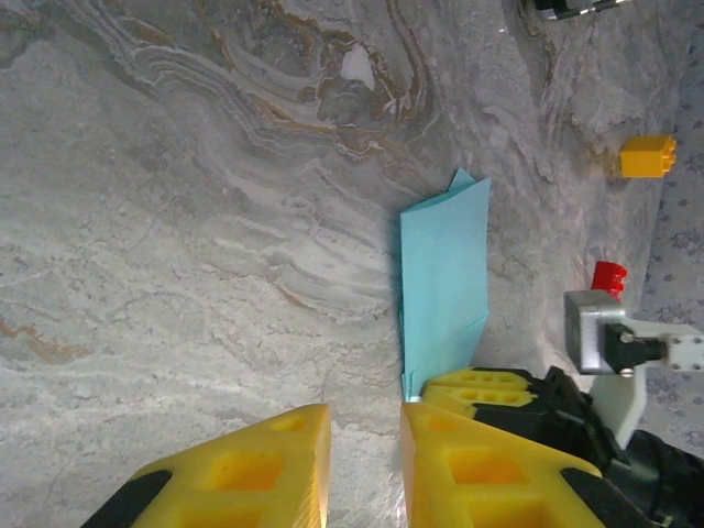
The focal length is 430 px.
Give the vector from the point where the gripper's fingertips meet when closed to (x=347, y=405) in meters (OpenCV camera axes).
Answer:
(-0.007, 0.041, 0.142)

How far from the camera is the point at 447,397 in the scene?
10.11 inches

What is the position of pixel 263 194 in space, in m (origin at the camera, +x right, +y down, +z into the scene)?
(-0.039, -0.029, 0.180)

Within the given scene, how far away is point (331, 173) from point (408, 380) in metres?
0.137

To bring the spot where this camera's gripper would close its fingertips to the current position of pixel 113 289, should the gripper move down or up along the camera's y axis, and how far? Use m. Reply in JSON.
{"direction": "up", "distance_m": 0.026}

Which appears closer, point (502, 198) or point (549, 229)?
point (502, 198)

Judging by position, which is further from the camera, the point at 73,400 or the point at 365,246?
the point at 365,246

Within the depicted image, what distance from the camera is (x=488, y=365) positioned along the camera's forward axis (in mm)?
338

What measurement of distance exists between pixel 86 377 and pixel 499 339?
0.285 m

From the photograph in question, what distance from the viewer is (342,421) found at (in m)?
0.235

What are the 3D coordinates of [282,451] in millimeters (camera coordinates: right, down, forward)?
(-12, 31, 71)

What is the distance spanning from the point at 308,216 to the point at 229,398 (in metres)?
0.087

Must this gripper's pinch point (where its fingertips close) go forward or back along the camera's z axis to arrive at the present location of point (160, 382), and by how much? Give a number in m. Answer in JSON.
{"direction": "forward", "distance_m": 0.070}

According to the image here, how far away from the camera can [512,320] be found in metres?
0.352

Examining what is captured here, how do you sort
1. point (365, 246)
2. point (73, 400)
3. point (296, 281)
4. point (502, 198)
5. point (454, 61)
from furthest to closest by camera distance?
point (502, 198), point (454, 61), point (365, 246), point (296, 281), point (73, 400)

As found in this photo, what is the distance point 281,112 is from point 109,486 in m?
0.157

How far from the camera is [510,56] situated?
28.8cm

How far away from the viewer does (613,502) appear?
56 millimetres

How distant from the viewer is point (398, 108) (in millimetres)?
225

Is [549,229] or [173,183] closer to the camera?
[173,183]

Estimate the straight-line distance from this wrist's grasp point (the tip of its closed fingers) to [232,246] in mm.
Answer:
105

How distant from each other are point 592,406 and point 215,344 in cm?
22.1

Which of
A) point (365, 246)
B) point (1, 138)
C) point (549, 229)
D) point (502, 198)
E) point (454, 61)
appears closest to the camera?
point (1, 138)

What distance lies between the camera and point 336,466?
23.7 cm

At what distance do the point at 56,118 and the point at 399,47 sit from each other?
0.519 ft

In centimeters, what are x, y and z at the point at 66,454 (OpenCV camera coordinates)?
(-9.9, 6.4, 14.5)

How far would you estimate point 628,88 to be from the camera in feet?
1.466
